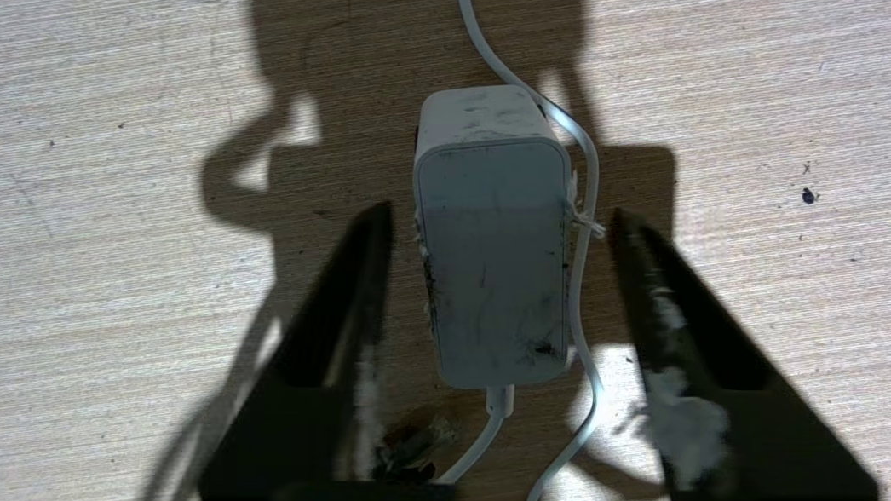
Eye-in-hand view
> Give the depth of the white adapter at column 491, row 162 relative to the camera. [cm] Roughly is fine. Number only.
11
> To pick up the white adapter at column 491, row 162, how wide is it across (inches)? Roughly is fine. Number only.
1
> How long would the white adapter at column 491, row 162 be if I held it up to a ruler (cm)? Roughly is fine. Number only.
7
